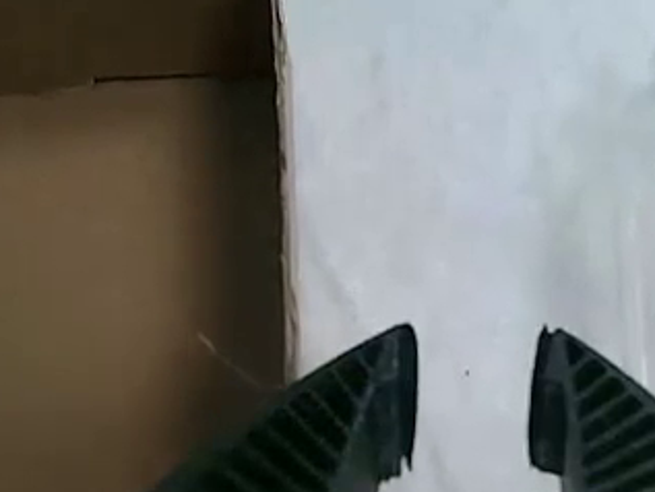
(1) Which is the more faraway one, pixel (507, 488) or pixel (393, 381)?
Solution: Pixel (507, 488).
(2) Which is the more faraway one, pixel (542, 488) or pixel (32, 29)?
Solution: Pixel (32, 29).
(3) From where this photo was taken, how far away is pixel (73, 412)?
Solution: About 22.0 cm.
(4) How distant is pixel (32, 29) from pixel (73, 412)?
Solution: About 9.7 cm.
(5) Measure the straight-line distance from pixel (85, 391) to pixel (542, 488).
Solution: About 10.5 cm.
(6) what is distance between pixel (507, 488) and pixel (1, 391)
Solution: About 11.6 cm.
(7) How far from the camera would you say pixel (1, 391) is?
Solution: About 22.4 cm.
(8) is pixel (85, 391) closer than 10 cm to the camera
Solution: Nope.
